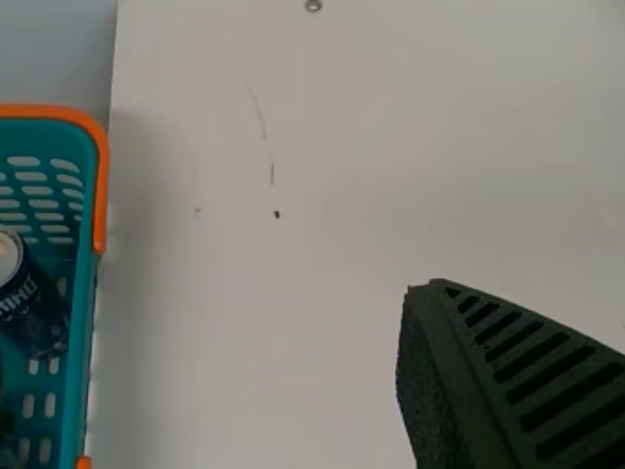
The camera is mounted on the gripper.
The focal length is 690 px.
Q: Out of pixel x=592, y=23 and pixel x=150, y=330, which one is the farther away?
A: pixel x=592, y=23
Q: What distance is pixel x=175, y=401 from the camera at?
A: around 43.5 cm
Q: which is nearer, pixel x=440, y=14 or pixel x=451, y=272
A: pixel x=451, y=272
Q: the depth at pixel x=368, y=187?
A: around 51.4 cm
Q: So how far away from us is pixel x=384, y=240 in this picture?
A: around 49.5 cm
Q: Find the distance between pixel x=592, y=23 and pixel x=368, y=187.
A: around 25.4 cm
